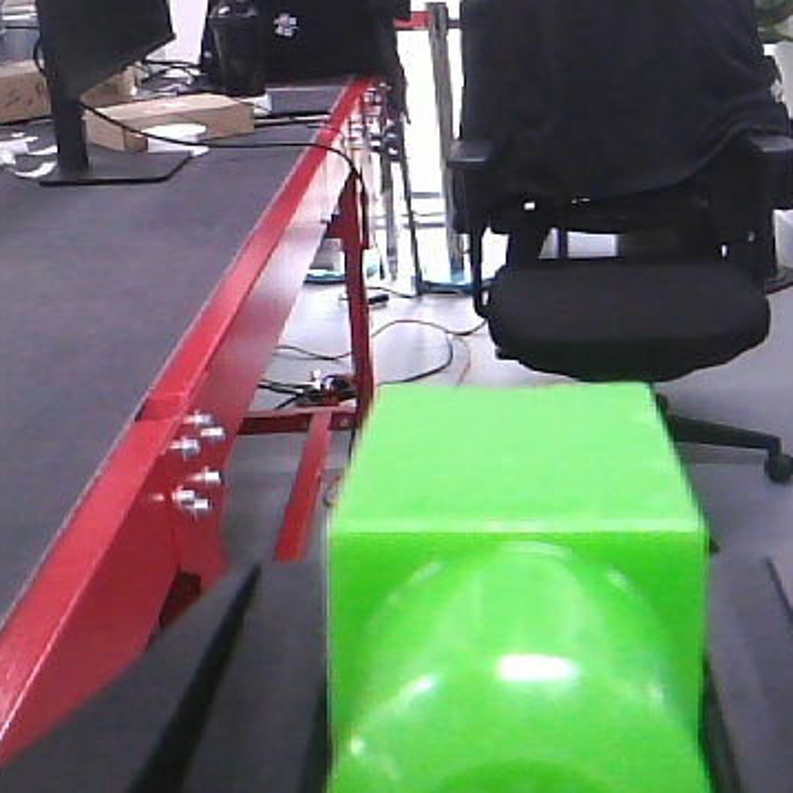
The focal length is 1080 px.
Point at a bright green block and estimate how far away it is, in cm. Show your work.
Position in the image: (515, 535)
Edge pixels: (330, 641), (701, 641)
Size in the image = 701 - 330 = 371 px
Physical size ≈ 3.0 cm
Distance from the camera = focal length × physical size / size in the image = 1080 × 3.0 / 371 = 8.7 cm
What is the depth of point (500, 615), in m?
0.081
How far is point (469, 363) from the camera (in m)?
2.733
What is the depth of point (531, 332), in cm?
182.6
